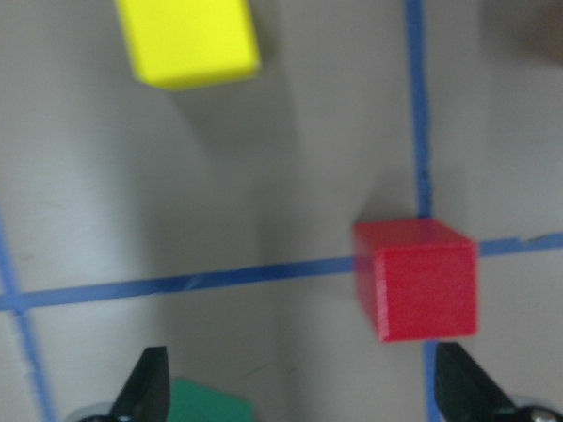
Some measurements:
Distance from the claw tips to the red block is estimated at 3 inches.
